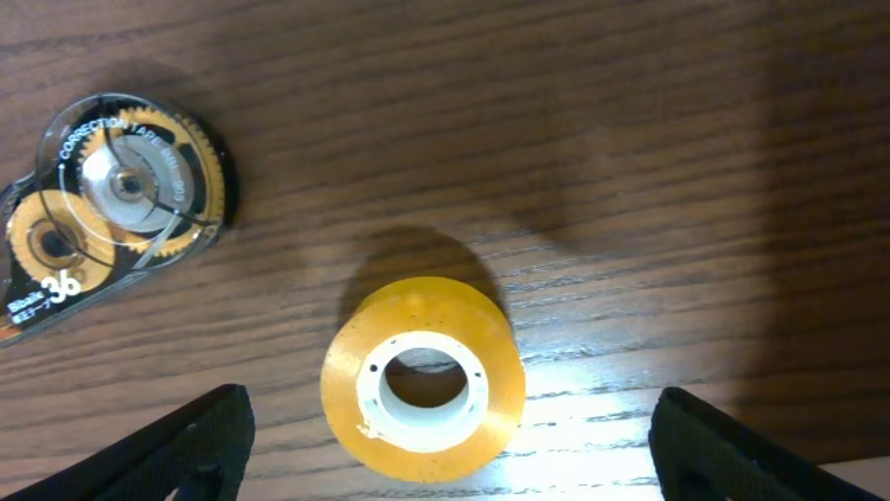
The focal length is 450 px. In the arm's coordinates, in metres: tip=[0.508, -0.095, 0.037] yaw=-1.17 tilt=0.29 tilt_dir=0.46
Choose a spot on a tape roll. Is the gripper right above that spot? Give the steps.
Tape roll: at (422, 444)
Spot straight below the gripper: (446, 362)
Gap right in the image: about -0.007 m
Gap up in the image: about -0.024 m
Image right, in the arm's axes = (cos(yaw), sin(yaw)) = (cos(-1.17), sin(-1.17)) = (0.390, -0.921)
Image up, in the arm's axes = (-sin(yaw), cos(yaw)) = (0.921, 0.390)
Move = gap right * image right + gap up * image up = -0.007 * (0.390, -0.921) + (-0.024) * (0.921, 0.390) = (-0.025, -0.003) m
Goal = tip + move = (0.508, -0.095) + (-0.025, -0.003) = (0.483, -0.098) m
Distance to move = sqrt((-0.025)^2 + (-0.003)^2) = 0.025 m
Lined up (within 0.02 m)? 0.025 >= 0.02, so no
